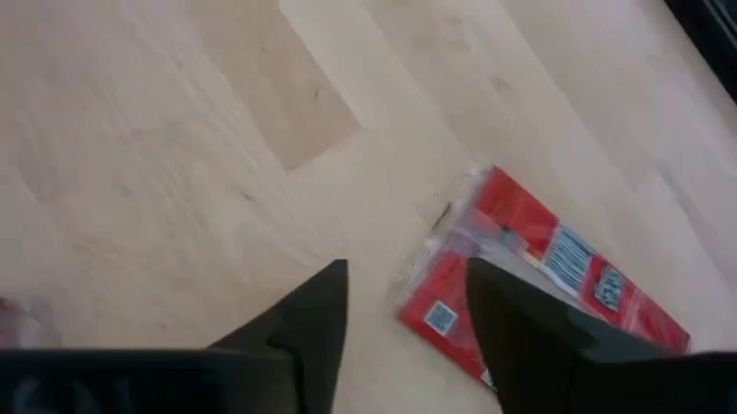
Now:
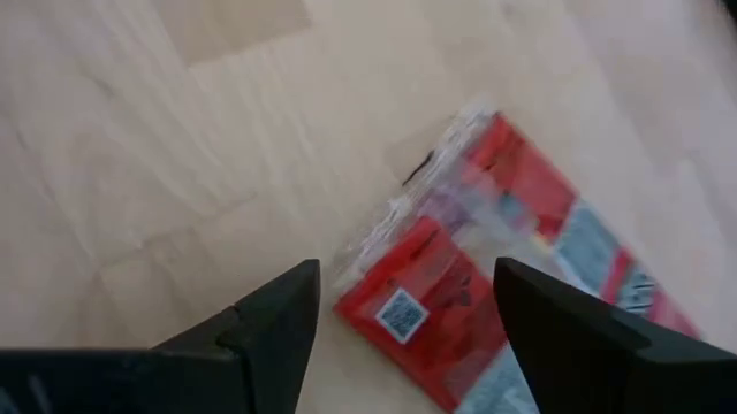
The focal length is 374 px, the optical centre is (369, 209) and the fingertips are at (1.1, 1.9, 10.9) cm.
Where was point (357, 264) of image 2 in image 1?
[408, 287]
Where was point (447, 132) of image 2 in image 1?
[461, 187]
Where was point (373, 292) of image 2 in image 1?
[420, 304]
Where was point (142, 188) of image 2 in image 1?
[274, 254]
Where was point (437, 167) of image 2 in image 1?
[454, 214]
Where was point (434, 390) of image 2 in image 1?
[467, 366]
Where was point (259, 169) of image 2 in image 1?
[340, 233]
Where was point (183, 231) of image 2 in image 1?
[298, 277]
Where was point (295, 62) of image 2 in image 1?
[355, 157]
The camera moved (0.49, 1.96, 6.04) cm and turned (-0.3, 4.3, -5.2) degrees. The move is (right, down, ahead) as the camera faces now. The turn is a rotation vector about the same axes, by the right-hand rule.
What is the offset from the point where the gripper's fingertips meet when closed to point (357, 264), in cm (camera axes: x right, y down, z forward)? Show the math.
Same point in image 1: (408, 287)
Lens distortion: small
Corrected for the turn = (408, 287) rotated by (0.3, -4.3, 5.2) degrees = (373, 287)
Disparity in y = 287 − 264 = 23 px
Pixels from centre = 287 − 209 = 78 px
Depth = (focal length × move down − pixels from centre × move ahead) / disparity = (374 × 1.96 − 78 × 6.04) / 23 = (733.04 − 471.12) / 23 = 261.92 / 23 = 11.4 cm
Right of the camera = (x − centre x) × depth / focal length = (357 − 369) × 11.4 / 374 = -0.4 cm
Down from the camera = (y − centre y) × depth / focal length = (264 − 209) × 11.4 / 374 = 1.7 cm
Offset = (right, down, depth) − fingertips = (-0.4, 1.7, 11.4) − (1.1, 1.9, 10.9) = (-1.5, -0.2, 0.5) cm
Would closing now pinch that exact spot? maybe
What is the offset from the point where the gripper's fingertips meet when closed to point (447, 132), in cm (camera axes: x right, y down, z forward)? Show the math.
Same point in image 1: (461, 187)
Lens distortion: small
Corrected for the turn = (461, 187) rotated by (0.3, -4.3, 5.2) degrees = (433, 192)
Disparity in y = 192 − 132 = 60 px
Pixels from centre = 192 − 209 = -17 px
Depth = (focal length × move down − pixels from centre × move ahead) / disparity = (374 × 1.96 − (-17) × 6.04) / 60 = (733.04 − (-102.68)) / 60 = 835.72 / 60 = 13.9 cm
Right of the camera = (x − centre x) × depth / focal length = (447 − 369) × 13.9 / 374 = 2.9 cm
Down from the camera = (y − centre y) × depth / focal length = (132 − 209) × 13.9 / 374 = -2.9 cm
Offset = (right, down, depth) − fingertips = (2.9, -2.9, 13.9) − (1.1, 1.9, 10.9) = (1.8, -4.8, 3.0) cm
Would closing now pinch that exact spot? no
